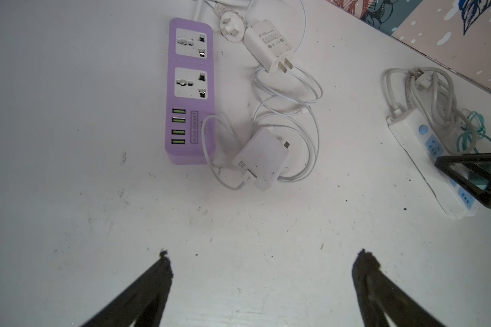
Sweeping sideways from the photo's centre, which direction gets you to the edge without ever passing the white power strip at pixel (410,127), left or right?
left
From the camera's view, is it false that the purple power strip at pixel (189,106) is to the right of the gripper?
yes
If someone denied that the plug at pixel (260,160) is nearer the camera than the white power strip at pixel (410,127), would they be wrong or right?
wrong
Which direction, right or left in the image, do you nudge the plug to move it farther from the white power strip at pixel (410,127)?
left
